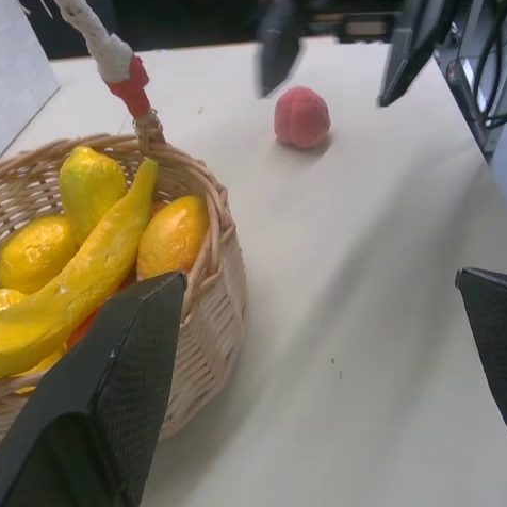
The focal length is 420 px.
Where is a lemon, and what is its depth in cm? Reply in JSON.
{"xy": [34, 256], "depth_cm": 27.2}
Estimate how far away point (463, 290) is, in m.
0.101
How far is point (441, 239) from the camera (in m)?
0.330
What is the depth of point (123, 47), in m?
0.229
